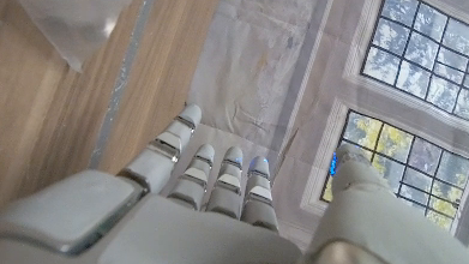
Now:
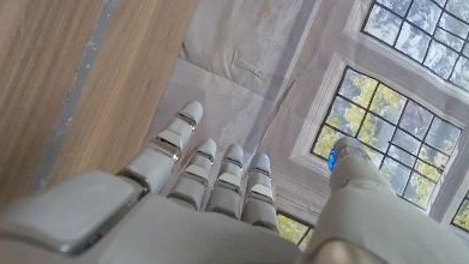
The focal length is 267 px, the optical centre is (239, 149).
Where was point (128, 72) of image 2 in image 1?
[134, 154]
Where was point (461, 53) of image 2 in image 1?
[462, 85]
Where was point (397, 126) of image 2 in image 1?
[406, 165]
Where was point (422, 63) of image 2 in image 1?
[425, 98]
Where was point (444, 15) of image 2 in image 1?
[441, 49]
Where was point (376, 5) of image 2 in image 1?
[372, 47]
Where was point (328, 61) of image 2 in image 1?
[330, 107]
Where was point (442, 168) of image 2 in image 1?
[457, 203]
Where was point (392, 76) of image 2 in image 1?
[396, 115]
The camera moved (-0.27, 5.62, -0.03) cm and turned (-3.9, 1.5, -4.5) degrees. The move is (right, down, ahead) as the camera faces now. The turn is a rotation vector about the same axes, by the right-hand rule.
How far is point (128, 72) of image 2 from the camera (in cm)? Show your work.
In image 1: (134, 154)
Lens distortion: small, but non-square pixels can throw off triangulation
Depth ≈ 30.7 cm
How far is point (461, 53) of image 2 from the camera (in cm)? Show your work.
In image 1: (462, 85)
Lens distortion: small, but non-square pixels can throw off triangulation
Depth ≈ 51.7 cm
